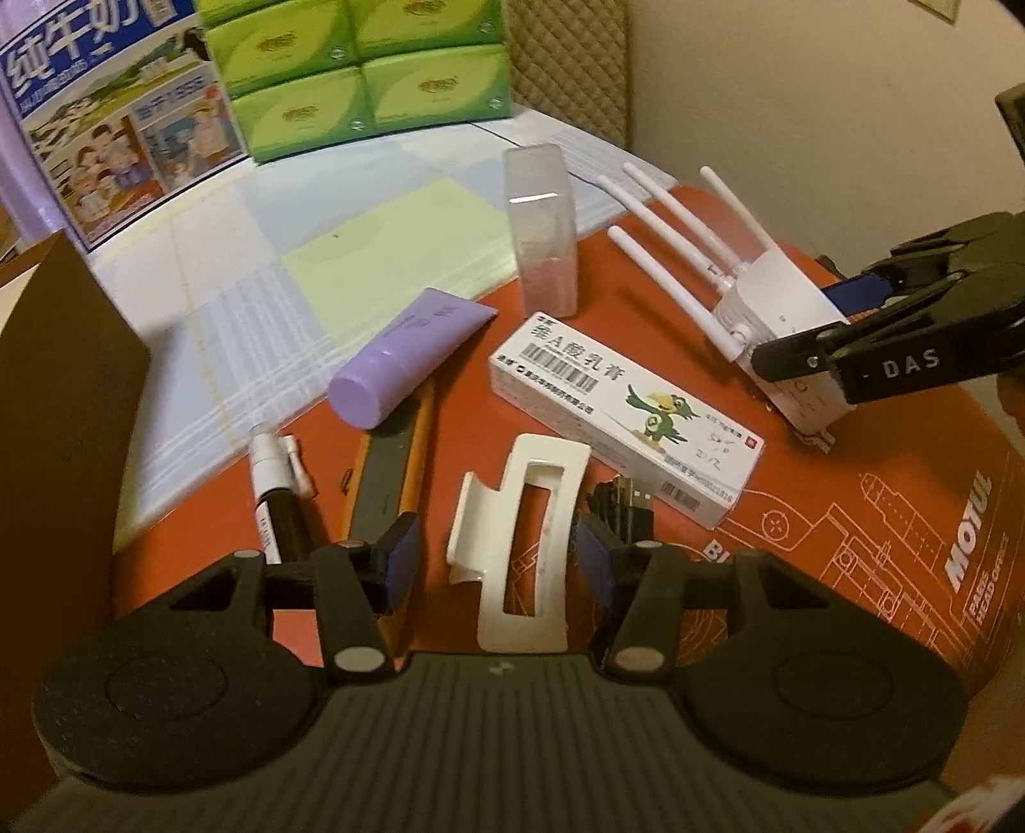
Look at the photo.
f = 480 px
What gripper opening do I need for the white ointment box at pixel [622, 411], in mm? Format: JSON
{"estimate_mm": 45}
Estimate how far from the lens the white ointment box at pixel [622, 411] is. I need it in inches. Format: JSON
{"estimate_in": 7.8}
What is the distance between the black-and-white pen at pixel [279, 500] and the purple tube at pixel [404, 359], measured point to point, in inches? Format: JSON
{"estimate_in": 3.3}
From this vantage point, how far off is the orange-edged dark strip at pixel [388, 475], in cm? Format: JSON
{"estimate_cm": 19.6}
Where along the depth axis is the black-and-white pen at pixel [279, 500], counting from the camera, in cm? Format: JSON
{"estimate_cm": 19.0}
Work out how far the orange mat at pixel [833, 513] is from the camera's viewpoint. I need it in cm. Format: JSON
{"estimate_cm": 18.6}
